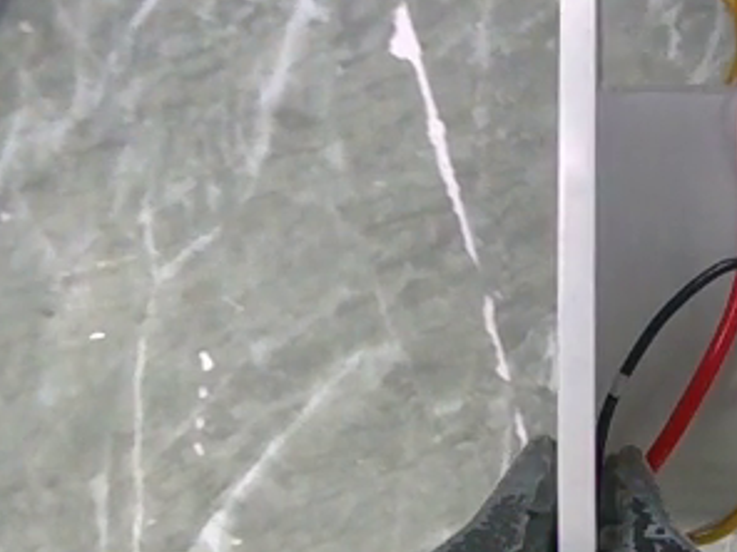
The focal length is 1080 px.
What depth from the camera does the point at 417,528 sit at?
380mm

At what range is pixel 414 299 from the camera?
39.3 centimetres

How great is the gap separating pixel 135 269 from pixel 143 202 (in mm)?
24

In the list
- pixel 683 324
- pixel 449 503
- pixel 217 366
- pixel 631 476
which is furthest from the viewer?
pixel 217 366

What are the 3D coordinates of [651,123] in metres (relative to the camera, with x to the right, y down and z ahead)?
(0.042, -0.023, 0.156)

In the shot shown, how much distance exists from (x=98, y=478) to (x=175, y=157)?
0.117m

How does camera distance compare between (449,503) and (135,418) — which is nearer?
(449,503)

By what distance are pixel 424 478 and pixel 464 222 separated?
3.65 inches

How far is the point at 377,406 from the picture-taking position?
390 millimetres

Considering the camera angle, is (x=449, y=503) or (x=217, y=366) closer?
(x=449, y=503)

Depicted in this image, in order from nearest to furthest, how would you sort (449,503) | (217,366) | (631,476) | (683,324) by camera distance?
(631,476) < (683,324) < (449,503) < (217,366)

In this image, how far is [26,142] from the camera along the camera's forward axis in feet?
1.412

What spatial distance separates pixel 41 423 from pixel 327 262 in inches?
4.51

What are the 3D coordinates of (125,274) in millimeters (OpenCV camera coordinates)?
(-82, 0, 415)

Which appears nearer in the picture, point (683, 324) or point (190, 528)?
point (683, 324)

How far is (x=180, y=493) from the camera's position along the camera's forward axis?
399mm

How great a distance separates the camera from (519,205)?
1.280 feet

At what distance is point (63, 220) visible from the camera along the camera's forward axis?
42.3 centimetres

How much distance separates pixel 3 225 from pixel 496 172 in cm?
17.7

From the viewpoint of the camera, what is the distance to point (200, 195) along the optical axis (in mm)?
414

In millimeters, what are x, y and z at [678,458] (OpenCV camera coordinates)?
(45, 27, 152)

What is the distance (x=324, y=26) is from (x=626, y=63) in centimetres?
11.1

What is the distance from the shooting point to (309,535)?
388mm
